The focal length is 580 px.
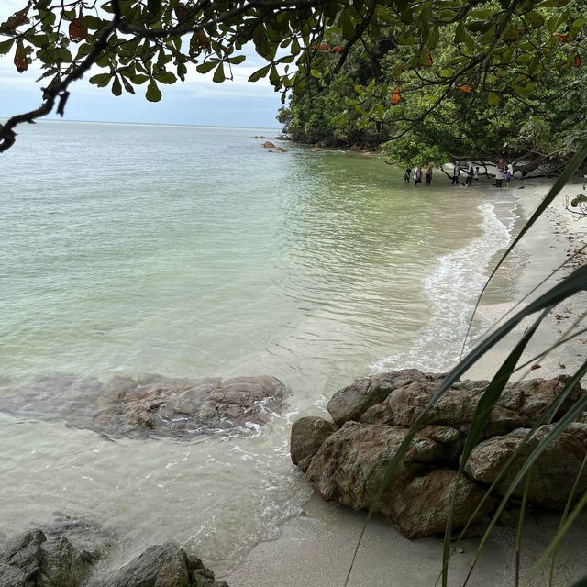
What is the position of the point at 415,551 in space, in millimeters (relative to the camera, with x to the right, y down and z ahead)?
(831, 1765, 3984)

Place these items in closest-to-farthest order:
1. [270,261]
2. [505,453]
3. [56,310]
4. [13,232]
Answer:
[505,453]
[56,310]
[270,261]
[13,232]

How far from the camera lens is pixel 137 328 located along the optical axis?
9703 millimetres

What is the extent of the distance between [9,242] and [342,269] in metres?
10.5

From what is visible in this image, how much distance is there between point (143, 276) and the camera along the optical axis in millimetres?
13203

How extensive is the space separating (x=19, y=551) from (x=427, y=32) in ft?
12.2

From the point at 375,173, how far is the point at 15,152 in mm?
45131

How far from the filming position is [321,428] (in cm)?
516

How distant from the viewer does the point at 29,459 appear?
588 centimetres

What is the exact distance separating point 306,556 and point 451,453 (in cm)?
128

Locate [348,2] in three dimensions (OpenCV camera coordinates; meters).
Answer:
(0.21, -1.10, 2.21)

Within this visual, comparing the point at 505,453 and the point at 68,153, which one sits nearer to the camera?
the point at 505,453

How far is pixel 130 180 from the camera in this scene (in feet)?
116

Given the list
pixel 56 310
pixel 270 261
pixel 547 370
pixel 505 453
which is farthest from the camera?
pixel 270 261

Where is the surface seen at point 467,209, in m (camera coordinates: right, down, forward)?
(6.50, -3.14, 21.81)

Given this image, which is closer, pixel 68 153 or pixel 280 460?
pixel 280 460

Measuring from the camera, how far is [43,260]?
49.6ft

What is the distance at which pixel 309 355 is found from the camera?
27.0 ft

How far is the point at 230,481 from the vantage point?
531cm

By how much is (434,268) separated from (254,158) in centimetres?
4282

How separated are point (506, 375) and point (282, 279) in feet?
39.5

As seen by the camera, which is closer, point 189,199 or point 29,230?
point 29,230

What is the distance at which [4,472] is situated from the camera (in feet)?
18.7
